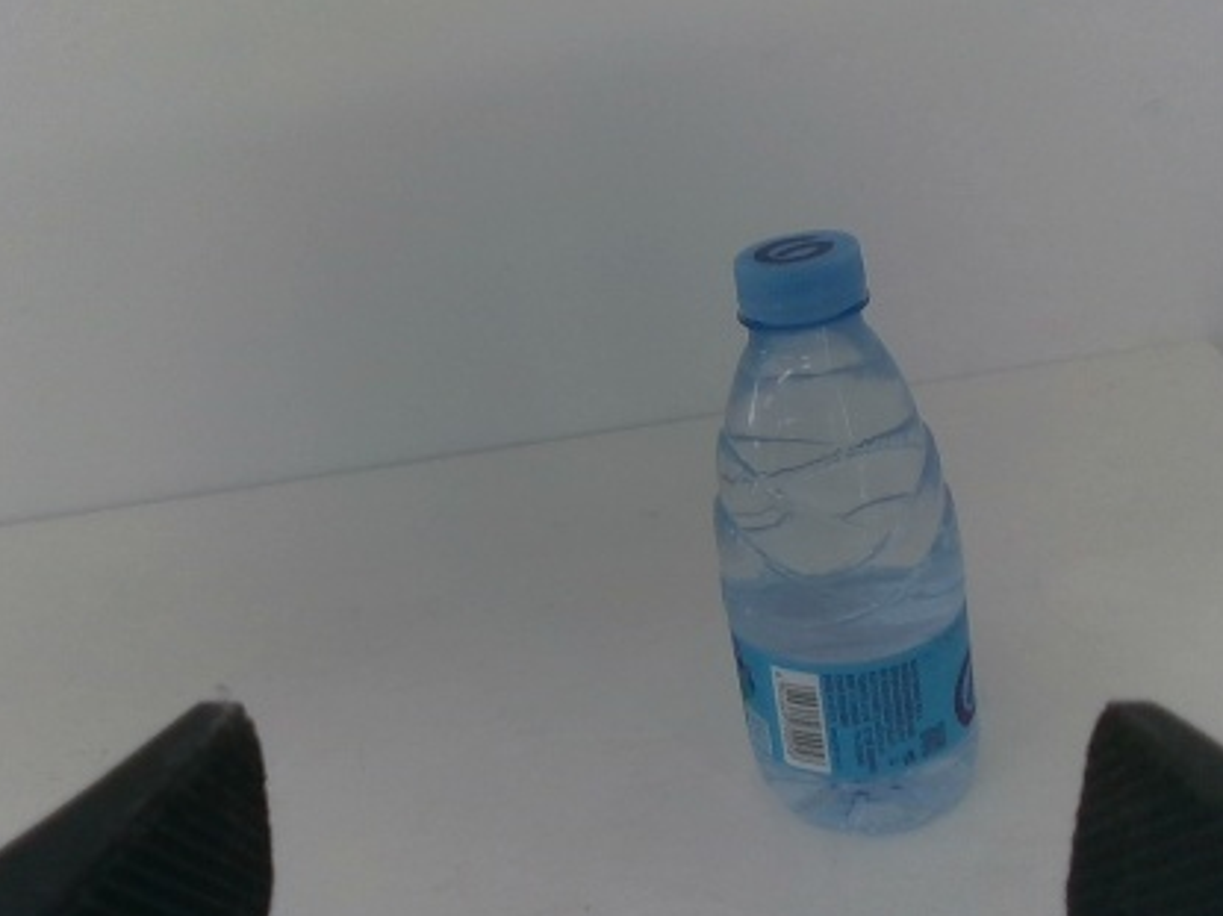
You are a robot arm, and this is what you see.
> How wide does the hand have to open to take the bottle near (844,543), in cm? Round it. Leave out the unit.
6
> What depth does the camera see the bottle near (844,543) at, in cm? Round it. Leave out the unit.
33
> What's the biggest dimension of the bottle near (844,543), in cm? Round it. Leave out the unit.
16
